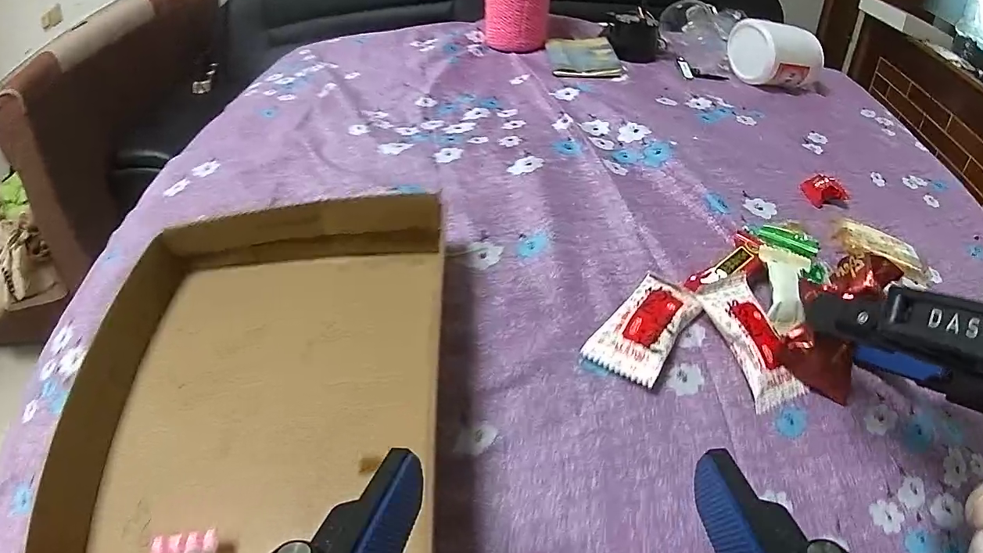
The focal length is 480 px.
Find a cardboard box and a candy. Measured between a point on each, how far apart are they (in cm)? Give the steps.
Cardboard box: pixel (260, 357), depth ≈ 22.1 cm
Candy: pixel (634, 340), depth ≈ 23.7 cm
Offset in the image plane ≈ 19.7 cm
Depth offset = 23.7 - 22.1 = 1.6 cm
Distance = √(offset in the image plane² + depth offset²) = √(19.7² + 1.6²) = 19.8 cm
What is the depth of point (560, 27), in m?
0.569
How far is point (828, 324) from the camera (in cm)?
20.5
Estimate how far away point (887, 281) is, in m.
0.264
